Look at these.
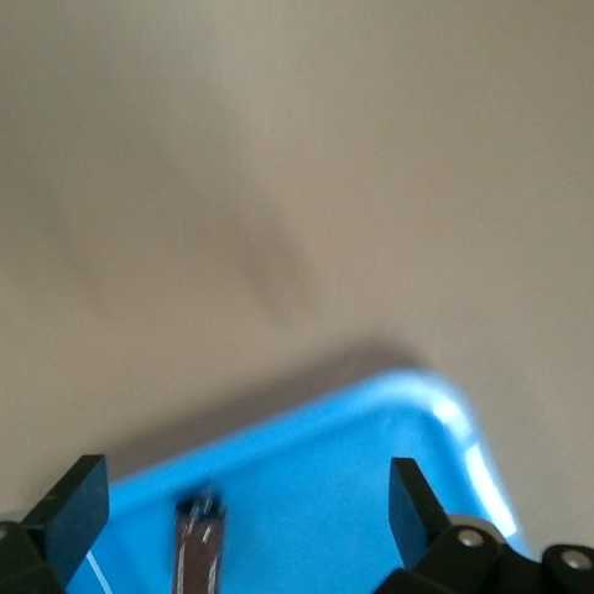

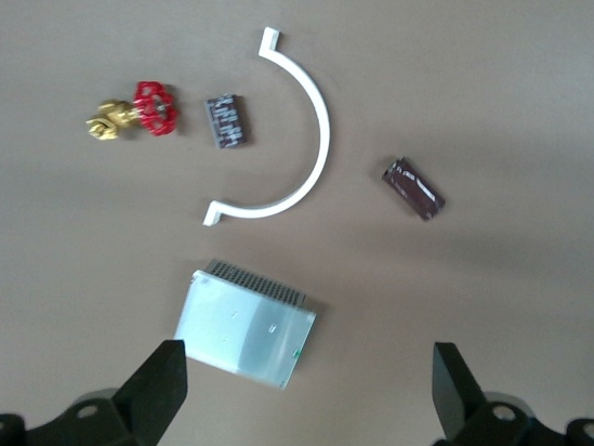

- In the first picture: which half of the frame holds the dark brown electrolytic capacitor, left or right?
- left
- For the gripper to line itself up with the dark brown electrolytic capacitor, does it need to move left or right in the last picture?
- right
